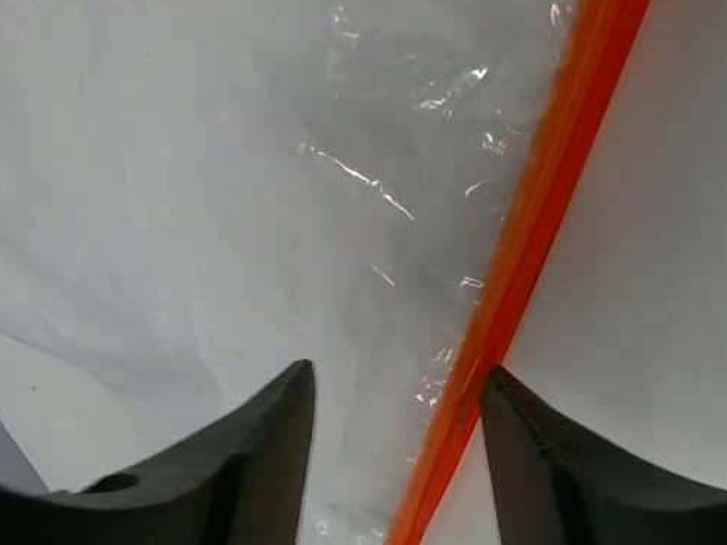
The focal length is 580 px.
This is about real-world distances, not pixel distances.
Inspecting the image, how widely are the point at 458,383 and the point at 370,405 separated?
50mm

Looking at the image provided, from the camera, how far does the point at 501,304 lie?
140 mm

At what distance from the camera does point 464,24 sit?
125 mm

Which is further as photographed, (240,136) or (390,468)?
(390,468)

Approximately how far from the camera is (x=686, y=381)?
0.130 meters

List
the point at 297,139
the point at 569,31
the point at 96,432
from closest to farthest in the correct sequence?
1. the point at 569,31
2. the point at 297,139
3. the point at 96,432

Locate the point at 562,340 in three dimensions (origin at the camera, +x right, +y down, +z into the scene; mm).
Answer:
(51, 18, 144)

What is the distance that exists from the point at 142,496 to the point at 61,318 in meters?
0.267

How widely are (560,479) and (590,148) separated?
0.243 ft

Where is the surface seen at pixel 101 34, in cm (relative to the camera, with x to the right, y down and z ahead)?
(-8.4, -7.6, 19.5)

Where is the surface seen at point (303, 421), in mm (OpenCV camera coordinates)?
(-13, 33, 129)

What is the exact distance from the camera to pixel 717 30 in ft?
0.327

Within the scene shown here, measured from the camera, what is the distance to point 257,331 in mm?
215

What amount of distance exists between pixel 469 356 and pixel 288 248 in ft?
0.231

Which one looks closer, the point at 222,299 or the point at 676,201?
the point at 676,201

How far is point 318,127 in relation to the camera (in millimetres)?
161

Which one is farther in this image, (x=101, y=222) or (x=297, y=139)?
(x=101, y=222)

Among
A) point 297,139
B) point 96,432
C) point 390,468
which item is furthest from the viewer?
point 96,432

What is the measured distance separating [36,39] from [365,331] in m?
0.156

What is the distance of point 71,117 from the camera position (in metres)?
0.223

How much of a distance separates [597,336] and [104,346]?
240 millimetres

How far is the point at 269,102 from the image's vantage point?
0.167 m

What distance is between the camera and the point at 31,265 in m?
0.295
